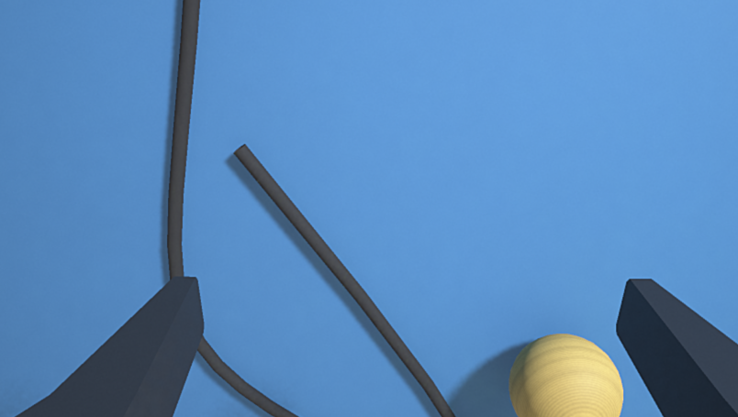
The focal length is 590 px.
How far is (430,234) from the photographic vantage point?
0.757ft

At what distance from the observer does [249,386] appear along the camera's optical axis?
0.26m

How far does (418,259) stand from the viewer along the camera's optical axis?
23.5cm

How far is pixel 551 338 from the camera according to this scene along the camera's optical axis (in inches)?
9.12

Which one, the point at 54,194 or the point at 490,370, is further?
the point at 490,370

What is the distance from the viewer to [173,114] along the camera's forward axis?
212 mm

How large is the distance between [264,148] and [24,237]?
0.344ft

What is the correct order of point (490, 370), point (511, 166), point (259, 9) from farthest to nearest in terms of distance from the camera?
point (490, 370)
point (511, 166)
point (259, 9)

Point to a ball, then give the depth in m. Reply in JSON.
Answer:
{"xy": [564, 384], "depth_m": 0.215}

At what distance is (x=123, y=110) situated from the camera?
0.693 feet

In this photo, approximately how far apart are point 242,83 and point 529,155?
107 millimetres

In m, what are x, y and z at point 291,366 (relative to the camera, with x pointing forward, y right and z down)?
(0.257, -0.034, 0.069)

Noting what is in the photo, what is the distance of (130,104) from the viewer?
0.21 m

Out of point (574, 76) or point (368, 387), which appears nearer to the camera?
point (574, 76)

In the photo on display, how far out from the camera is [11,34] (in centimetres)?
20.0

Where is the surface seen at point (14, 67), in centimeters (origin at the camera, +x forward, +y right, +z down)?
(20.5, -12.4, -5.0)

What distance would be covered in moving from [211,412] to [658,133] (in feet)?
0.72

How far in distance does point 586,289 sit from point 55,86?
0.22m
